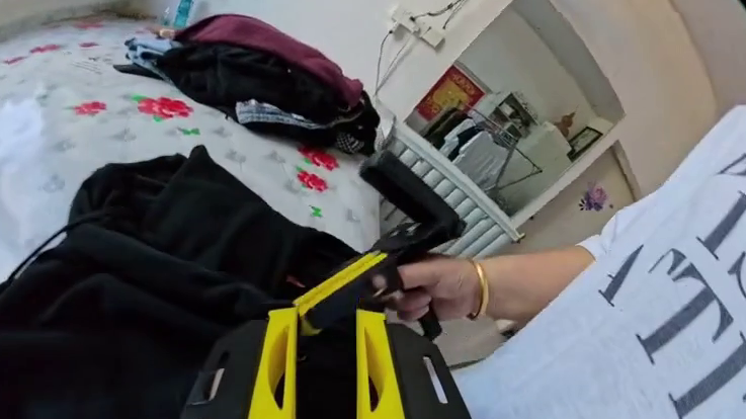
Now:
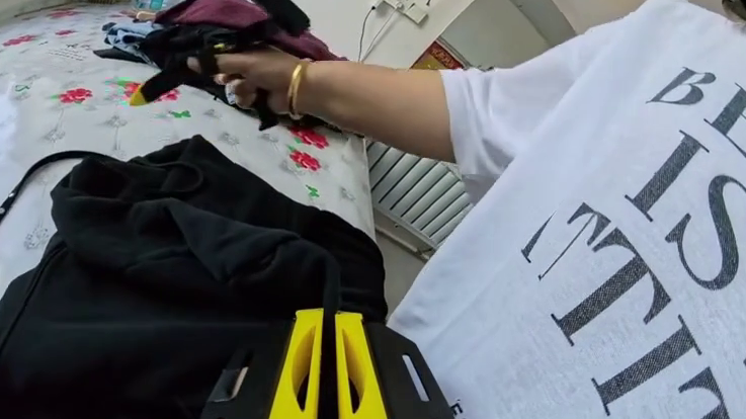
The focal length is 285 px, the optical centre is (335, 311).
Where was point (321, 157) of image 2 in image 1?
[329, 178]
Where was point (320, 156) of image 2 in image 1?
[328, 177]
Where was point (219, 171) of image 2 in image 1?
[215, 186]
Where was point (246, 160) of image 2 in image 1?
[249, 178]
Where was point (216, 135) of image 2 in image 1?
[222, 152]
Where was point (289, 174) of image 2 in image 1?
[293, 194]
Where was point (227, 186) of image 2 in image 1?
[221, 202]
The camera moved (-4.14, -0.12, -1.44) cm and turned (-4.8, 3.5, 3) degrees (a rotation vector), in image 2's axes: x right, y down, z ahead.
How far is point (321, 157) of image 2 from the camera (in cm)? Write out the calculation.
In image 1: (329, 178)
Lens distortion: too large to triangulate
Depth by eye ≈ 66.4 cm
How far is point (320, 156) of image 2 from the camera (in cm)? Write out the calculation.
In image 1: (328, 177)
Lens distortion: too large to triangulate
Depth by eye ≈ 66.3 cm
